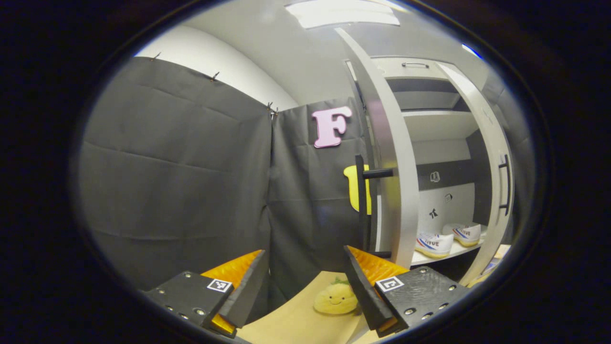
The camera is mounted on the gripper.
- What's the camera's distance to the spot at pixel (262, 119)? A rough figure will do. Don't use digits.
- one thousand two hundred thirty-two millimetres
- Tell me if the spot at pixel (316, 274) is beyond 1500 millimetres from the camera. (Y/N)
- N
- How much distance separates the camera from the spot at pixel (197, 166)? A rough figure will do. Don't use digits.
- six hundred seventy-eight millimetres
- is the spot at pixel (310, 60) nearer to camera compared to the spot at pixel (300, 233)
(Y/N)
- N
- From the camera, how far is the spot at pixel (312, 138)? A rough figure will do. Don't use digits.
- one thousand one hundred twenty-eight millimetres
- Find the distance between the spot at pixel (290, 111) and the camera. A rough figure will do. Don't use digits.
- one thousand two hundred eighty-three millimetres
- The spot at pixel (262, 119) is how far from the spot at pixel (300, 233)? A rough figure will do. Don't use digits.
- one thousand ninety-seven millimetres
